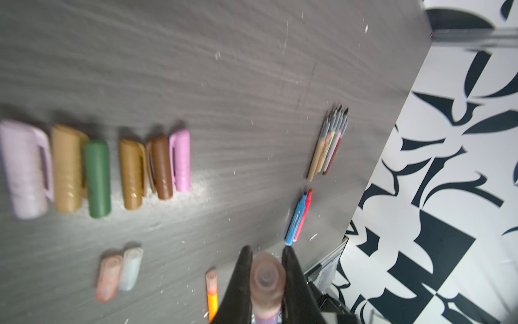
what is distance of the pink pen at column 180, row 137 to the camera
Roughly 6.3in.
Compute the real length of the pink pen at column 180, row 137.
I'd put the pink pen at column 180, row 137 at 2.2in.
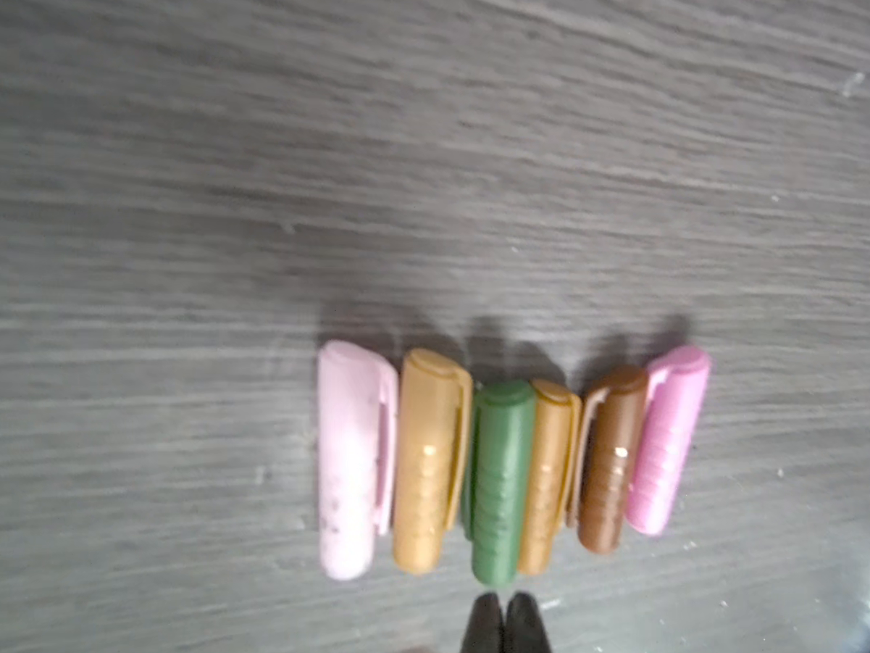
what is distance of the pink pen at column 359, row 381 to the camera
Roughly 3.9in.
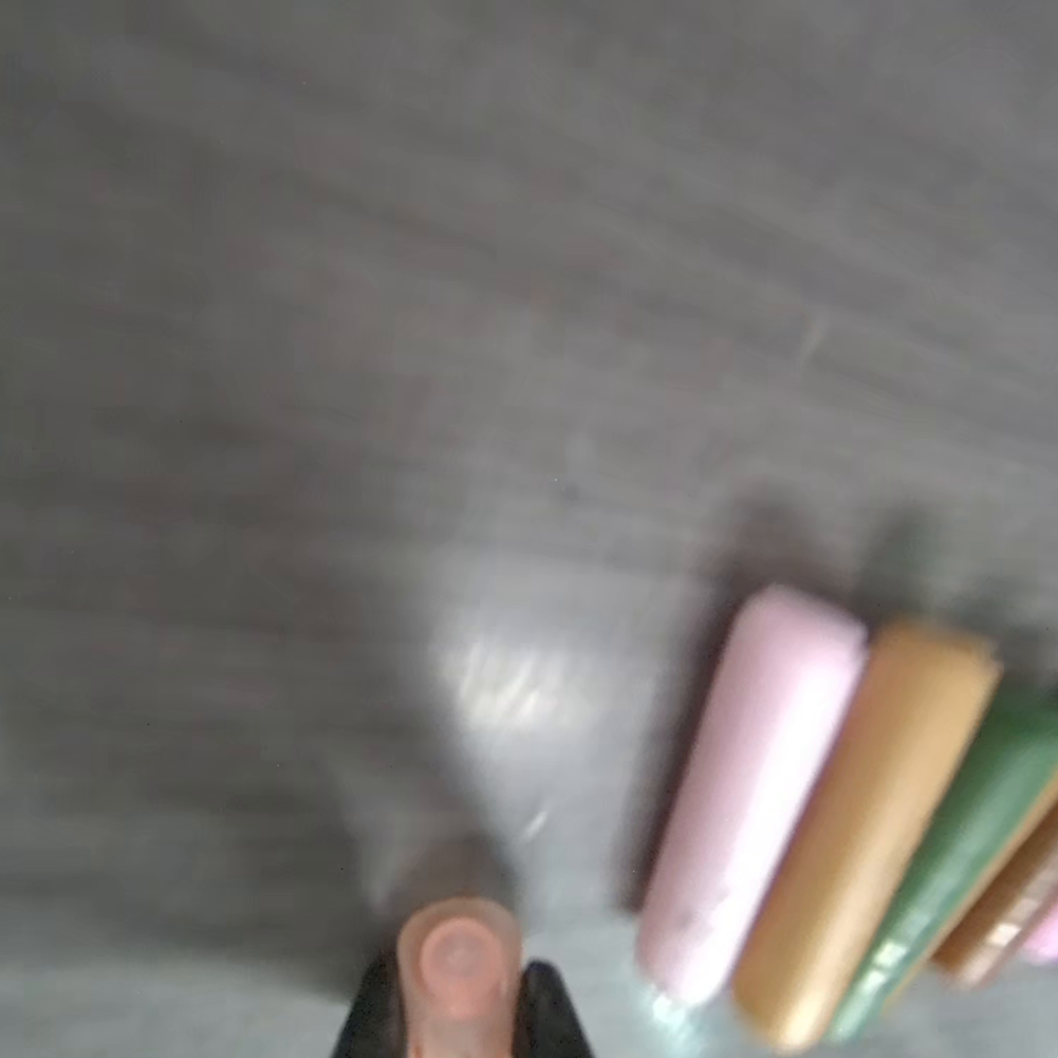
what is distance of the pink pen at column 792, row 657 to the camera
Roughly 2.7in.
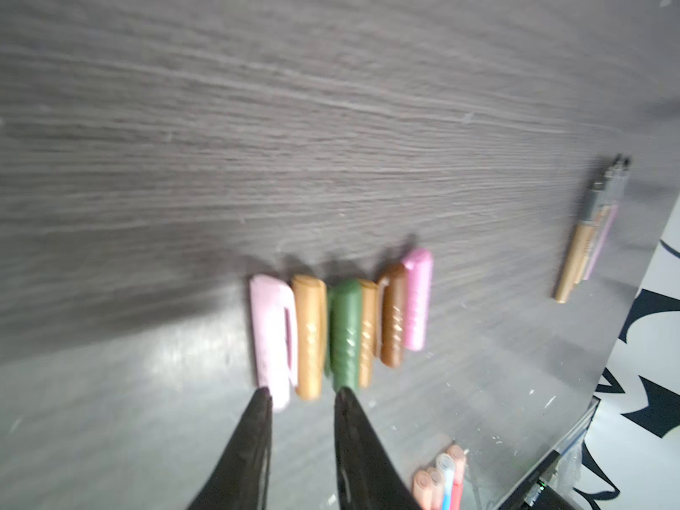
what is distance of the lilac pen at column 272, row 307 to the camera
Roughly 4.4in.
